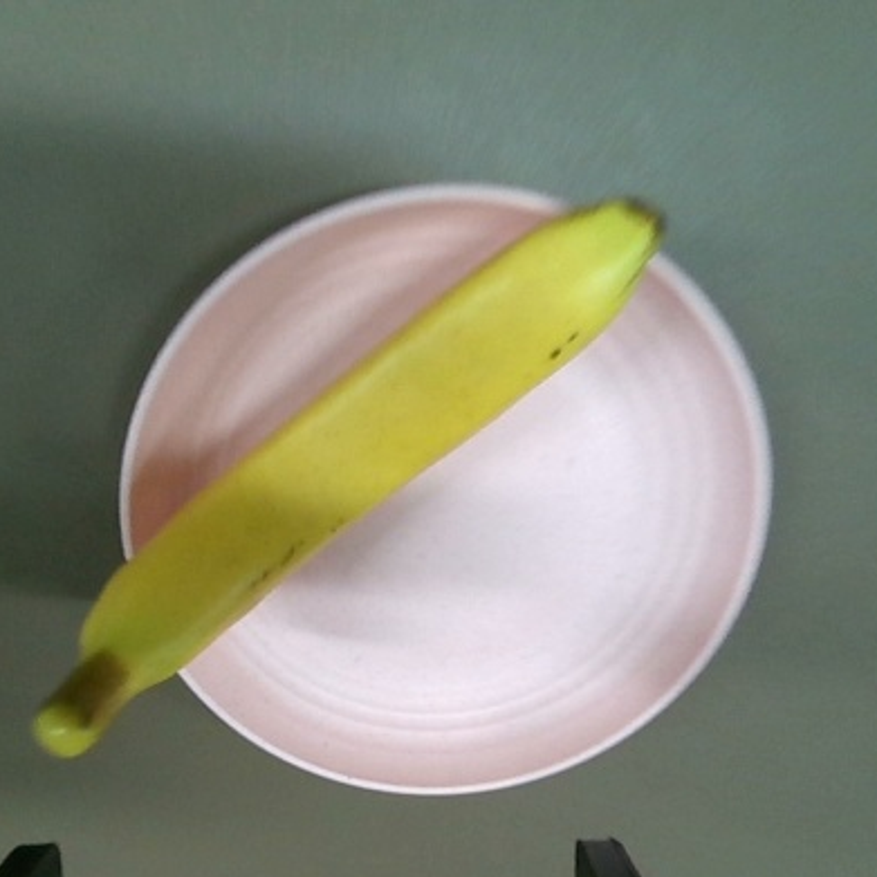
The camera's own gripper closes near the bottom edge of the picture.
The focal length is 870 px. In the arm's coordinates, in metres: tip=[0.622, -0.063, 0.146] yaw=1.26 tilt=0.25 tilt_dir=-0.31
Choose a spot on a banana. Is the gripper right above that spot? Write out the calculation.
Banana: at (514, 324)
Where the gripper would land: (340, 577)
Offset right in the picture ≈ 0.047 m
Offset up in the picture ≈ 0.086 m
Picture right, in the arm's axes = (cos(yaw), sin(yaw)) = (cos(1.26), sin(1.26)) = (0.306, 0.952)
Picture up, in the arm's axes = (-sin(yaw), cos(yaw)) = (-0.952, 0.306)
Move = offset right × picture right + offset up × picture up = 0.047 × (0.306, 0.952) + 0.086 × (-0.952, 0.306) = (-0.067, 0.071) m
Goal = tip + move = (0.622, -0.063) + (-0.067, 0.071) = (0.555, 0.008) m
Distance to move = √((-0.067)² + 0.071²) = 0.098 m
Lined up (within 0.02 m)? 0.098 ≥ 0.02, so no
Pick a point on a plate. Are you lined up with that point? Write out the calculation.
Plate: at (543, 588)
Where the gripper would land: (340, 577)
Offset right in the picture ≈ 0.068 m
Offset up in the picture ≈ -0.005 m
Picture right, in the arm's axes = (cos(yaw), sin(yaw)) = (cos(1.26), sin(1.26)) = (0.306, 0.952)
Picture up, in the arm's axes = (-sin(yaw), cos(yaw)) = (-0.952, 0.306)
Move = offset right × picture right + offset up × picture up = 0.068 × (0.306, 0.952) + (-0.005) × (-0.952, 0.306) = (0.026, 0.063) m
Goal = tip + move = (0.622, -0.063) + (0.026, 0.063) = (0.648, 0.000) m
Distance to move = √(0.026² + 0.063²) = 0.068 m
Lined up (within 0.02 m)? 0.068 ≥ 0.02, so no
